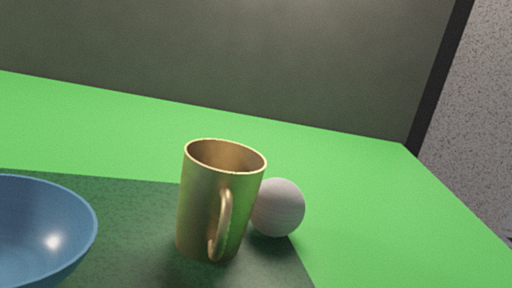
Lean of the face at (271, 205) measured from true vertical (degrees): 27
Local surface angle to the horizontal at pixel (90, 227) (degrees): 72
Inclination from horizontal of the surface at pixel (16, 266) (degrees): 0
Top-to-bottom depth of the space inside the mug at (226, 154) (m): 0.096
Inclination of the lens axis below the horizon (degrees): 20
